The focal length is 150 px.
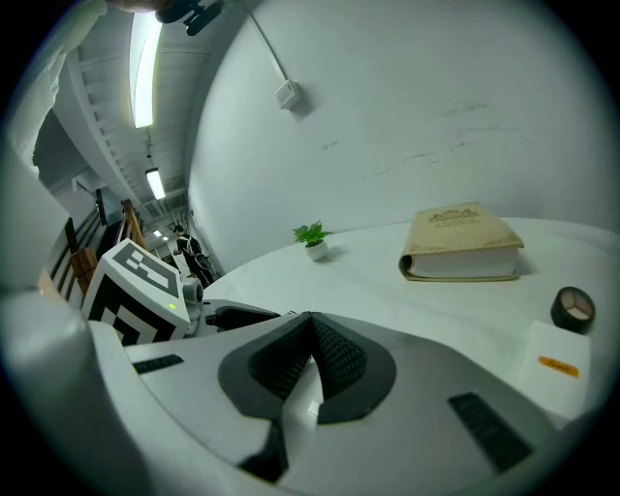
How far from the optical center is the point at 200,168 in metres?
1.50

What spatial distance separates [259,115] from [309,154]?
1.311ft

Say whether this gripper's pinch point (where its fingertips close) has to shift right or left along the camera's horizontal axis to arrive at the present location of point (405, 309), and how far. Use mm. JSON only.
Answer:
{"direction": "right", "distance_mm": 119}

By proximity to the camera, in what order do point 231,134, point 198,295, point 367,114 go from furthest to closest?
1. point 231,134
2. point 367,114
3. point 198,295

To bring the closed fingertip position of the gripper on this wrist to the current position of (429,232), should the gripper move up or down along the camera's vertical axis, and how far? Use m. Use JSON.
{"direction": "up", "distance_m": 0.071}

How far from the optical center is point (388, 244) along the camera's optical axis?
0.33m

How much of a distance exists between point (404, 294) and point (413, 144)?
391 millimetres

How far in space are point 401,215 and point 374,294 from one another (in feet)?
1.07

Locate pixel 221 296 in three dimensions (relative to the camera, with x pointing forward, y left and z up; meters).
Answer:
(0.409, 0.288, -0.171)

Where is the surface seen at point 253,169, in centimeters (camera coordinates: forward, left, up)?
(78.6, 34.7, 44.2)

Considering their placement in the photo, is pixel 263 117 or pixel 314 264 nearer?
pixel 314 264

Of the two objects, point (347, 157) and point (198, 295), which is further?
point (347, 157)

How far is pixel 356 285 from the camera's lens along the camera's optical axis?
0.23 m

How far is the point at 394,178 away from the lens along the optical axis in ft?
1.25

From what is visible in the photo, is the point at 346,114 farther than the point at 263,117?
No

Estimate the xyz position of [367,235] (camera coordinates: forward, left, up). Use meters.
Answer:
(0.435, -0.172, 0.023)

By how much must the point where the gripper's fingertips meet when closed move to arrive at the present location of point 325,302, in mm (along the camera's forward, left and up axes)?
(116, -30, -42)

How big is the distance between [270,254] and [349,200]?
1.409 ft

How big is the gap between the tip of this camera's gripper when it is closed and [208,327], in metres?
0.09

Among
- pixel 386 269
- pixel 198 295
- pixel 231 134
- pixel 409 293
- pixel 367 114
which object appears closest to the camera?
pixel 198 295

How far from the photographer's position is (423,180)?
0.33 meters

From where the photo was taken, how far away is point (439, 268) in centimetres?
15.5

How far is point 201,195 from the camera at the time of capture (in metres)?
1.87

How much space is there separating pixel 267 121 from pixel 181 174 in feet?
11.86

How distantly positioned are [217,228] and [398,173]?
222.3 centimetres

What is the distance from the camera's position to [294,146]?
21.62 inches

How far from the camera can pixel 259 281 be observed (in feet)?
1.36
